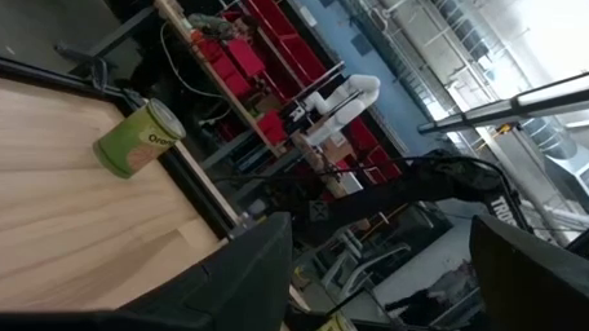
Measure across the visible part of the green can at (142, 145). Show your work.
Real size: about 6.3 cm
Edges: (124, 121), (153, 159)
Size in pixels = sqrt((153 - 124)^2 + (159 - 121)^2) = 48 px
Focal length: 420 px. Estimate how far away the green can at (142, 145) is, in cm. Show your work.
Distance = focal length * real size / size in pixels = 420 * 6.3 / 48 = 55.1 cm
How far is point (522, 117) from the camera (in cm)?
298.2
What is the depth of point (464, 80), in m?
4.632
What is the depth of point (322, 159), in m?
3.017
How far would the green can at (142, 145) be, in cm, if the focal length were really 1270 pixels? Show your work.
Distance = focal length * real size / size in pixels = 1270 * 6.3 / 48 = 166.7 cm
